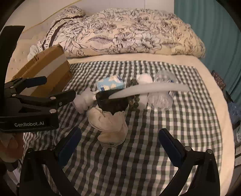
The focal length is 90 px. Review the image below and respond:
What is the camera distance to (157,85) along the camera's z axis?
0.568ft

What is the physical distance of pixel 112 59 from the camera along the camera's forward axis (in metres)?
0.388

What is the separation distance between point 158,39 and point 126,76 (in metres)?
0.269

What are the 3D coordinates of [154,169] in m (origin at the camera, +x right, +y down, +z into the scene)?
(0.063, 0.124, 0.129)

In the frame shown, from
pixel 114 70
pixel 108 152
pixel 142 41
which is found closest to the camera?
pixel 108 152

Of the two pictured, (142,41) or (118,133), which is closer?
(118,133)

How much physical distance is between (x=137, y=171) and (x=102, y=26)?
56.9 centimetres

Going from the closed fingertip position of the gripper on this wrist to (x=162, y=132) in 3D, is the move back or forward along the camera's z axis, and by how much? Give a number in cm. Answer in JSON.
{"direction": "back", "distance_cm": 3.0}

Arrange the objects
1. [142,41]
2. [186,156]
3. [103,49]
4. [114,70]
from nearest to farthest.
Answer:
[186,156] < [114,70] < [142,41] < [103,49]

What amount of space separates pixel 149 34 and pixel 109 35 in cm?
19.0

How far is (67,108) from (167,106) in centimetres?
26.9

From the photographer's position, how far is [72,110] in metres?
0.233

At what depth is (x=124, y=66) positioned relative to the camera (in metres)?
0.333

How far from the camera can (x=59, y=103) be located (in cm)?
9.5

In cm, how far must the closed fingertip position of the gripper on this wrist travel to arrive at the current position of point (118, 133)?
3.8

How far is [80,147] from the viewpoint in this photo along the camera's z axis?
0.544ft

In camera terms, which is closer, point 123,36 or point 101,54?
point 123,36

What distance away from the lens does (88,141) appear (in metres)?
0.176

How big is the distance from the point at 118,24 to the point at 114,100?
43.0cm

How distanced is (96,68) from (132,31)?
0.839ft

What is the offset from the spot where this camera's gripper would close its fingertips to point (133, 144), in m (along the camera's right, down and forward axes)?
(0.023, 0.047, 0.035)

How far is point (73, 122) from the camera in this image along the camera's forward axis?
20.7 centimetres

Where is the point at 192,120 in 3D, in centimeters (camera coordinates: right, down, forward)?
(17.8, 4.7, 17.4)

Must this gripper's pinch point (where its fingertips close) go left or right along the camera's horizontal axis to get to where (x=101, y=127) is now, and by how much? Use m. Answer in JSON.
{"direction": "left", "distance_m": 0.035}

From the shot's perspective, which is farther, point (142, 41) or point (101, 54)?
point (101, 54)

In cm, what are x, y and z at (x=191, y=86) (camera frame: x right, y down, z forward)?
(23.6, -4.7, 23.8)

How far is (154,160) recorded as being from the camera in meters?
0.140
